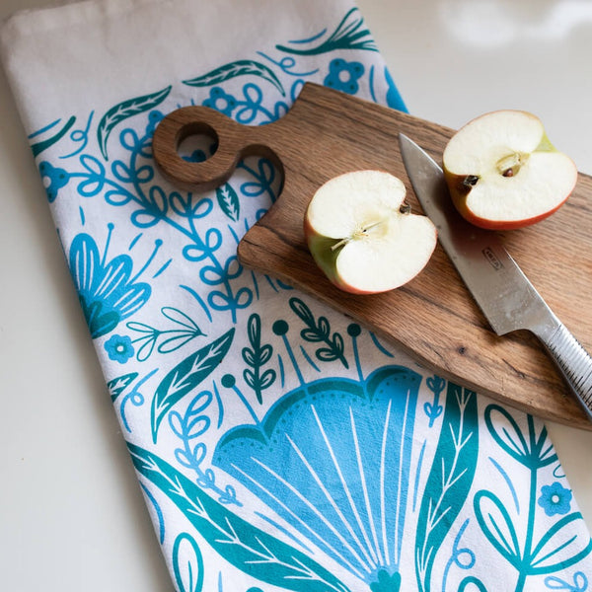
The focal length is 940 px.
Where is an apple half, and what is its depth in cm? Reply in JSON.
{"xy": [506, 171], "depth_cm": 50.3}
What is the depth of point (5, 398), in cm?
52.7
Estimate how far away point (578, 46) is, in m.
0.593
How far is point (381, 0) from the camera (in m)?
0.604
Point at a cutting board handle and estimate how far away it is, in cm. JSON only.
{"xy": [223, 154], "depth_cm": 54.4}
